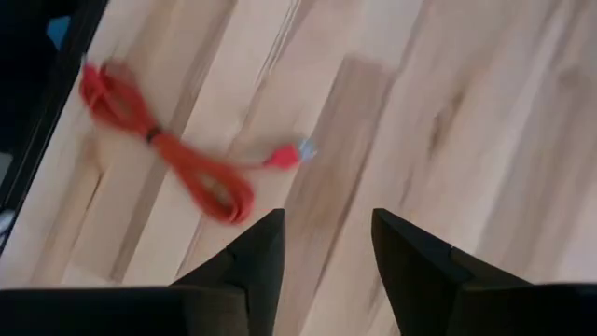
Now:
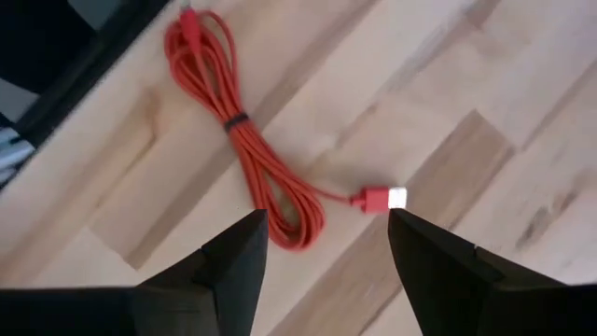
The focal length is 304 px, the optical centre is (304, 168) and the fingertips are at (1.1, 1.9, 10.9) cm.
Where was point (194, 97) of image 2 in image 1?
[115, 128]
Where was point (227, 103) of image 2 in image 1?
[139, 123]
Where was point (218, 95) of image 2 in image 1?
[133, 119]
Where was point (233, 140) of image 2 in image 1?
[161, 153]
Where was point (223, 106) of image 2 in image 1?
[138, 127]
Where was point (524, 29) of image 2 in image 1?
out of view
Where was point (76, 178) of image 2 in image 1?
[52, 227]
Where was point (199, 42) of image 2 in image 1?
[105, 86]
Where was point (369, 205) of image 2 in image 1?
[286, 162]
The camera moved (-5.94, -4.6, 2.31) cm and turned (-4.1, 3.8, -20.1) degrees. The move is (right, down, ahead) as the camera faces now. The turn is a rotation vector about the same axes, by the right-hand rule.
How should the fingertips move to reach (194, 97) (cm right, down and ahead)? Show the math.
Same point in image 1: (115, 128)
Lens distortion: small
Without the rotation = (115, 128) rotated by (4.1, -3.8, 20.1) degrees = (113, 33)
Parallax in x = 113 - 194 = -81 px
Pixels from centre = 113 - 304 = -191 px
Depth = (focal length * move right - pixels from centre * move ahead) / parallax = (304 * (-5.94) - (-191) * 2.31) / (-81) = (-1805.76 - (-441.21)) / (-81) = -1364.55 / (-81) = 16.8 cm
Right of the camera = (x - centre x) * depth / focal length = (194 - 304) * 16.8 / 304 = -6.1 cm
Down from the camera = (y - centre y) * depth / focal length = (97 - 168) * 16.8 / 304 = -3.9 cm
Offset = (right, down, depth) - fingertips = (-6.1, -3.9, 16.8) - (1.1, 1.9, 10.9) = (-7.2, -5.8, 5.9) cm
Would closing now pinch that exact spot? no
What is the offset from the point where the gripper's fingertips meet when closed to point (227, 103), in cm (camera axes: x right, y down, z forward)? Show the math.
Same point in image 1: (139, 123)
Lens distortion: small
Without the rotation = (139, 123) rotated by (4.1, -3.8, 20.1) degrees = (140, 38)
Parallax in x = 140 - 227 = -87 px
Pixels from centre = 140 - 304 = -164 px
Depth = (focal length * move right - pixels from centre * move ahead) / parallax = (304 * (-5.94) - (-164) * 2.31) / (-87) = (-1805.76 - (-378.84)) / (-87) = -1426.92 / (-87) = 16.4 cm
Right of the camera = (x - centre x) * depth / focal length = (227 - 304) * 16.4 / 304 = -4.2 cm
Down from the camera = (y - centre y) * depth / focal length = (103 - 168) * 16.4 / 304 = -3.5 cm
Offset = (right, down, depth) - fingertips = (-4.2, -3.5, 16.4) - (1.1, 1.9, 10.9) = (-5.3, -5.4, 5.5) cm
Would closing now pinch that exact spot? no
